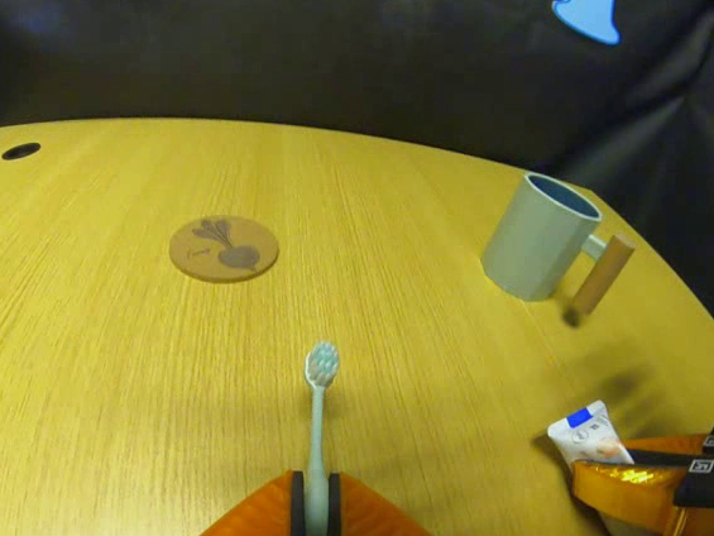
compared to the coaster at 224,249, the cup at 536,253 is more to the right in this shot.
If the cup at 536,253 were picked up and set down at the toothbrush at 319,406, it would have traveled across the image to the left.
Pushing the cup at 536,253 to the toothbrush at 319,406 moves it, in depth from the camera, closer
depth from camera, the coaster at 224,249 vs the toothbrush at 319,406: farther
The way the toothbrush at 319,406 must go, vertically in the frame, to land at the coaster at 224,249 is up.
